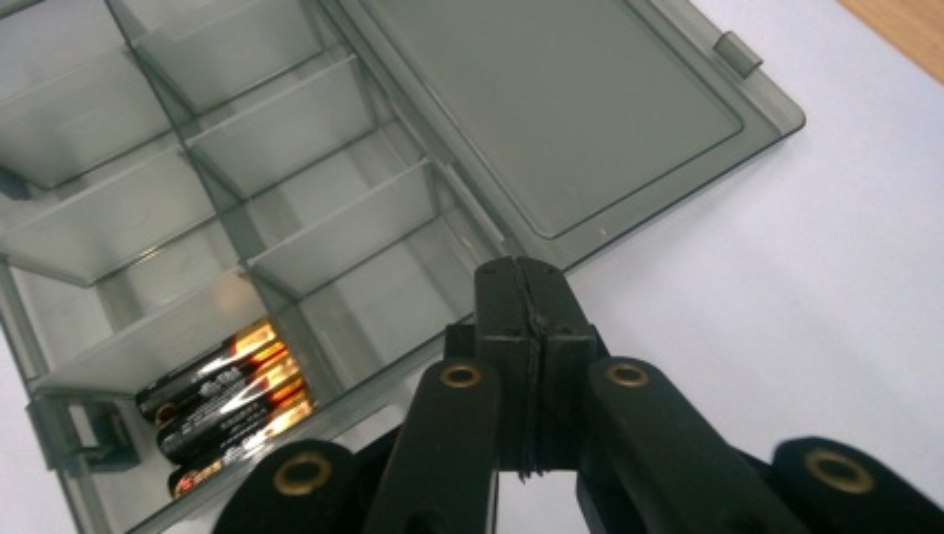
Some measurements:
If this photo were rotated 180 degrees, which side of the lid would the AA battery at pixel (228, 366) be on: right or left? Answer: right
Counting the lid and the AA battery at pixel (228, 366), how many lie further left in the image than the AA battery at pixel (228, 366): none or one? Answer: none
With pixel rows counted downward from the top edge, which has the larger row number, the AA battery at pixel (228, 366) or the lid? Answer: the AA battery
